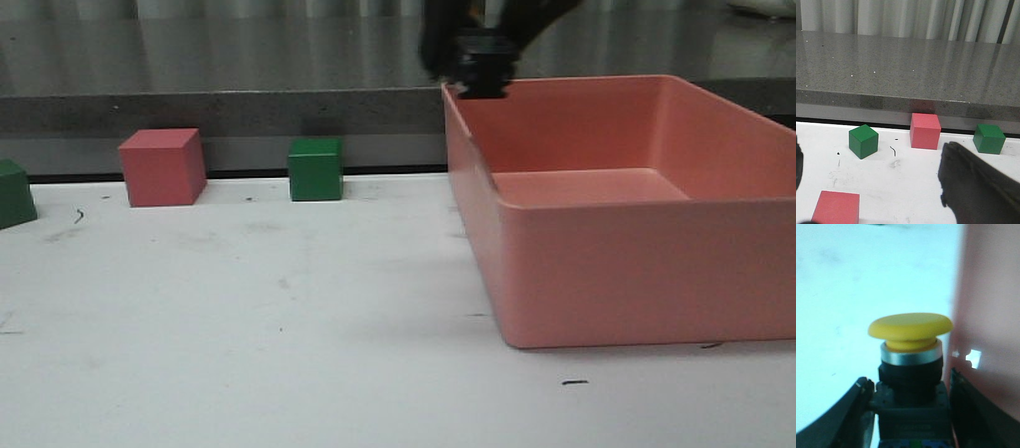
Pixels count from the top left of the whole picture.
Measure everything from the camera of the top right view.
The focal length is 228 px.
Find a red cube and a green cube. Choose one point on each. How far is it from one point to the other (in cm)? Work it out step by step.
Red cube: at (925, 131), depth ≈ 51.1 cm
Green cube: at (989, 138), depth ≈ 51.0 cm
Gap across the image ≈ 14.2 cm
Depth gap = 51.1 - 51.0 = 0.1 cm
Distance = sqrt(gap across the image^2 + depth gap^2) = sqrt(14.2^2 + 0.1^2) = 14.2 cm
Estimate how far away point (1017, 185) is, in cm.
7.2
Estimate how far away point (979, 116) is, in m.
0.566
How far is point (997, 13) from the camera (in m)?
1.046
